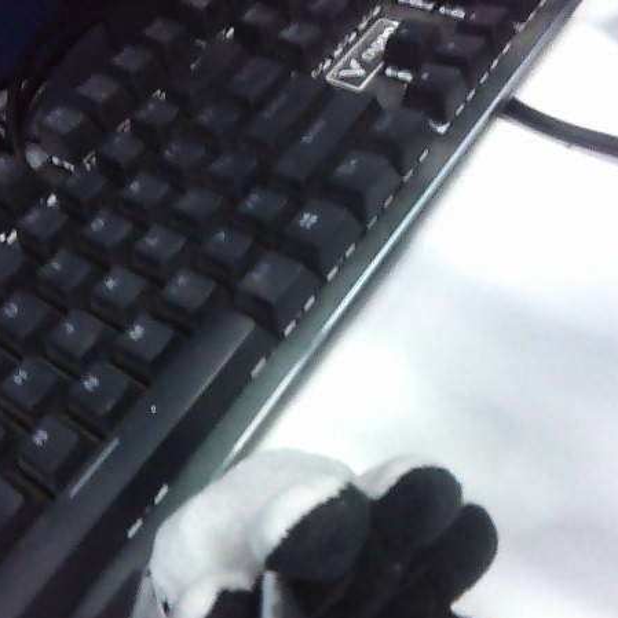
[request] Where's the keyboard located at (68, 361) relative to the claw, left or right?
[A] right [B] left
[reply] B
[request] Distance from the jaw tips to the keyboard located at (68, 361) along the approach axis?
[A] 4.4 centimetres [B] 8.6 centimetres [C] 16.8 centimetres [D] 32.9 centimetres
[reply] B
